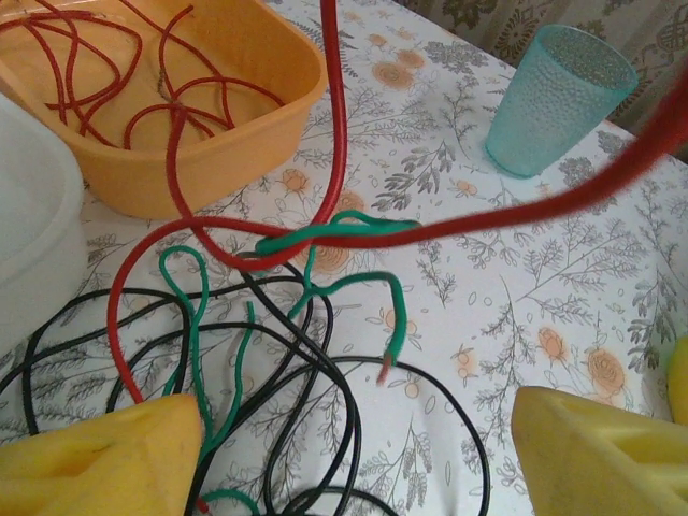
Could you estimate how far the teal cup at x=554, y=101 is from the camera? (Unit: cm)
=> 28.6 centimeters or so.
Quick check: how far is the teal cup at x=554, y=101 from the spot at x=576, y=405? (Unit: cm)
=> Best guess: 26.6 centimeters.
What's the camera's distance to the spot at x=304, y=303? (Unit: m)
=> I'd say 0.238 meters.
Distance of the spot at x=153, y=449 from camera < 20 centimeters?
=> Yes.
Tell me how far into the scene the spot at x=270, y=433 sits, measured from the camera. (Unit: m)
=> About 0.200 meters.
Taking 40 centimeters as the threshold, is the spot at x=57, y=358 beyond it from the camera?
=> No.
